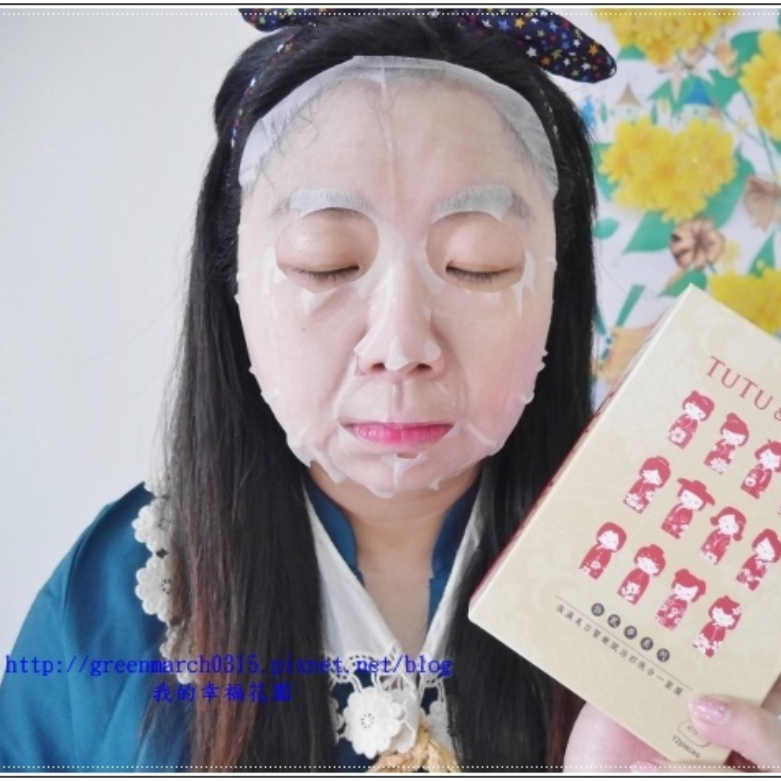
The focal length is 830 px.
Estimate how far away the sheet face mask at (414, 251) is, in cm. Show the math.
Edge pixels: (390, 57), (390, 500)
Physical size ≈ 19.3 cm
Size in the image = 500 - 57 = 443 px
Distance from the camera = focal length * physical size / size in the image = 830 * 19.3 / 443 = 36.2 cm
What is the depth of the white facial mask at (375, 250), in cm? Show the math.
Edge pixels: (389, 57), (389, 498)
Physical size ≈ 19.2 cm
Size in the image = 498 - 57 = 441 px
Distance from the camera = focal length * physical size / size in the image = 830 * 19.2 / 441 = 36.1 cm
